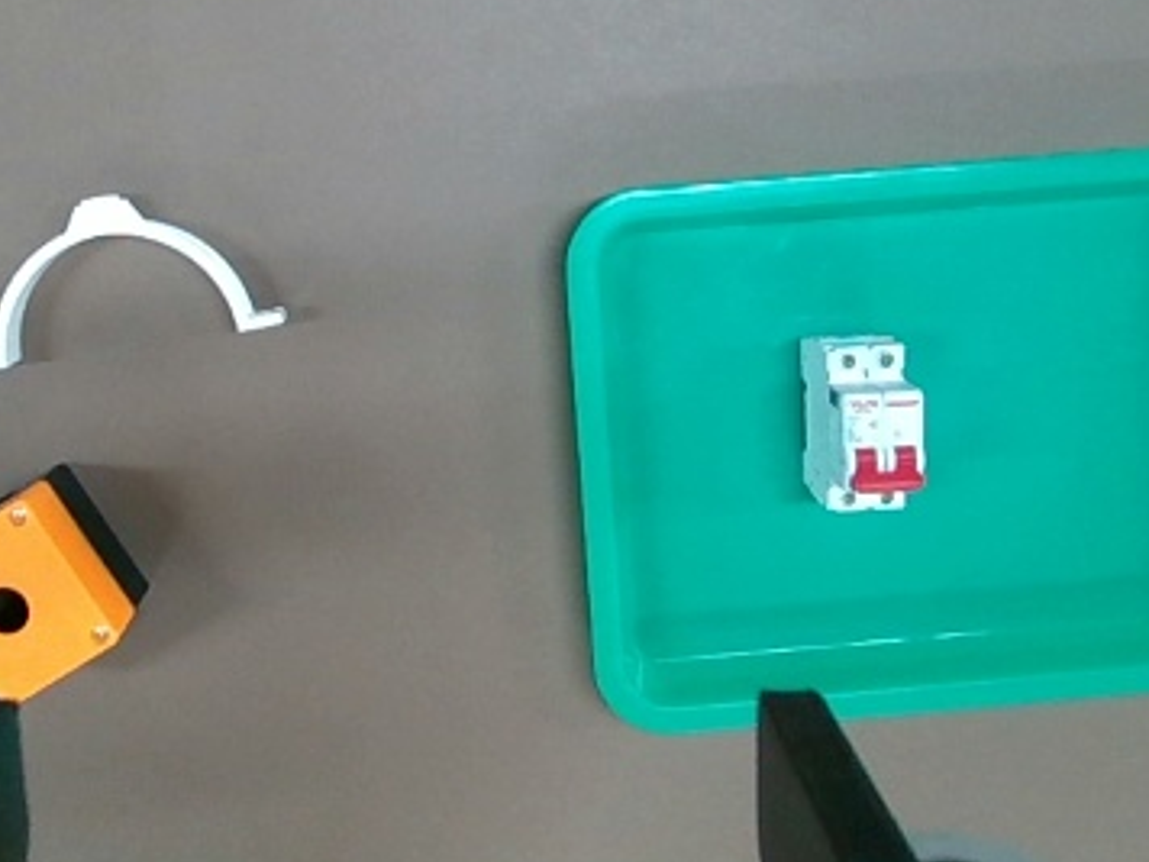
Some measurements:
1. Asked which side of the circuit breaker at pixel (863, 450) the white curved bracket is on, which answer would be the truth, right or left?
Left
2. Along the camera's left-right direction, which way would the white curved bracket have to move to get farther from the circuit breaker: left or right?
Left
